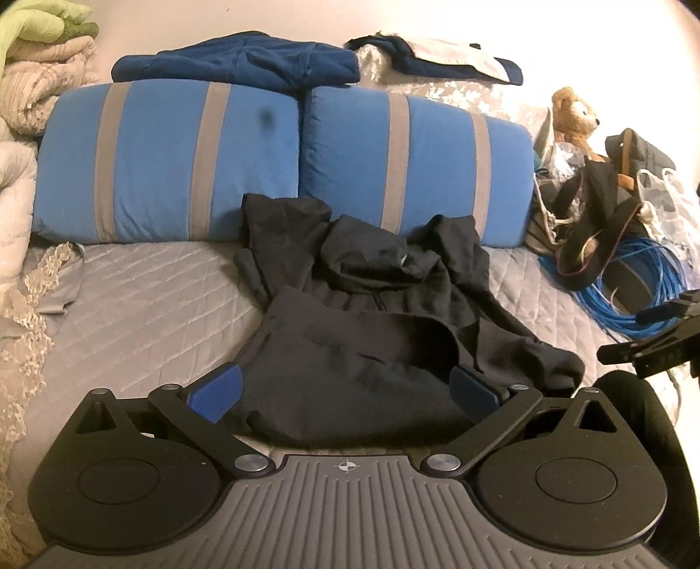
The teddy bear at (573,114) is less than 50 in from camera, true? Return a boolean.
True
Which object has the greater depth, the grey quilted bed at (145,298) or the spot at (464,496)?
grey quilted bed at (145,298)
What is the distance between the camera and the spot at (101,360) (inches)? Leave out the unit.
12.1
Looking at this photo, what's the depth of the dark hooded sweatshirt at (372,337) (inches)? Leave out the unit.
15.2
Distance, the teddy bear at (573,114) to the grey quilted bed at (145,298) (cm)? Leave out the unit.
120.4
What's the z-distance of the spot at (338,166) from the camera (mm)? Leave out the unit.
607
